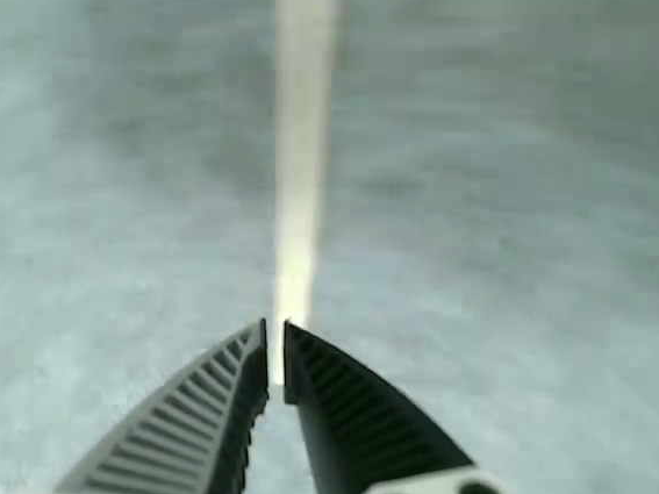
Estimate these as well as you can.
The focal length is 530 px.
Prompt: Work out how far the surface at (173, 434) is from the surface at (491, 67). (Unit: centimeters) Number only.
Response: 10.9

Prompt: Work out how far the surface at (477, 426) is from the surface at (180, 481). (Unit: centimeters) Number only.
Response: 11.8

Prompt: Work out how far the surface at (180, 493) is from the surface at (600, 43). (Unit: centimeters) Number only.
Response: 12.9

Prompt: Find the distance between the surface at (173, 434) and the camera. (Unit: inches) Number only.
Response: 3.5

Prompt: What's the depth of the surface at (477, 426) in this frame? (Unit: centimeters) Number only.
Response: 17.2

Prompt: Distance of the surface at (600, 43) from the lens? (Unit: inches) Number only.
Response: 4.9

